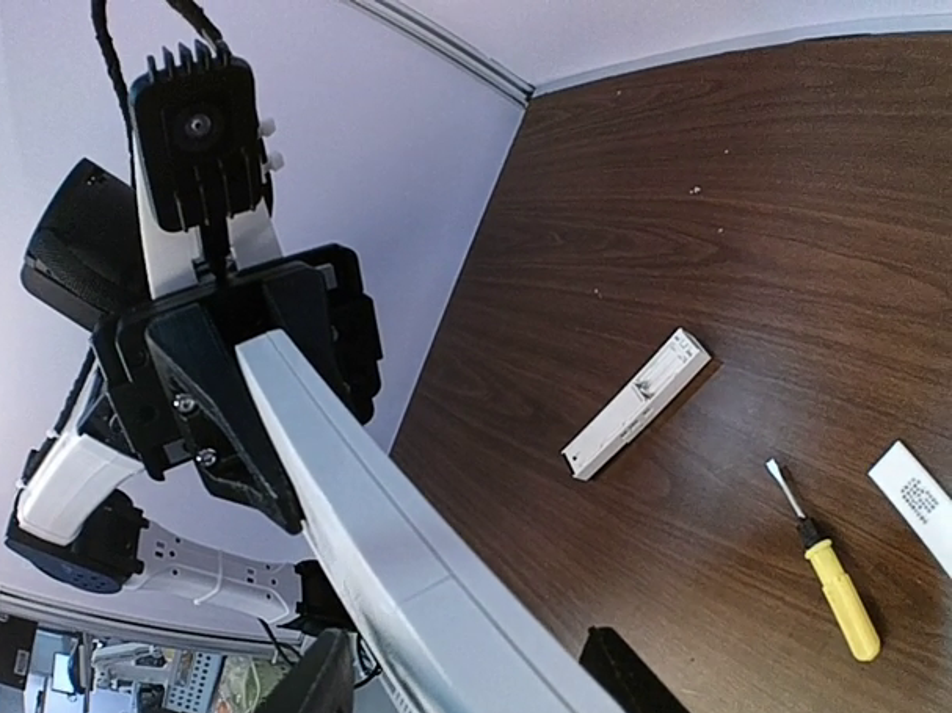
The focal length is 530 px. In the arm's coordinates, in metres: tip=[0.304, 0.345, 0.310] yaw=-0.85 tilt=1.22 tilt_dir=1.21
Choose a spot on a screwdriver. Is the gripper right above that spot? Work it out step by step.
Screwdriver: pixel (838, 588)
Going straight down, the gripper lands at: (466, 657)
Gap right in the image ≈ 0.000 m
Gap up in the image ≈ 0.016 m
Image right, in the arm's axes = (cos(yaw), sin(yaw)) = (cos(-0.85), sin(-0.85)) = (0.660, -0.751)
Image up, in the arm's axes = (-sin(yaw), cos(yaw)) = (0.751, 0.660)
Move = gap right × image right + gap up × image up = 0.000 × (0.660, -0.751) + 0.016 × (0.751, 0.660) = (0.012, 0.011) m
Goal = tip + move = (0.304, 0.345) + (0.012, 0.011) = (0.316, 0.356) m
Distance to move = √(0.012² + 0.011²) = 0.016 m
Lined up (within 0.02 m)? 0.016 < 0.02, so yes
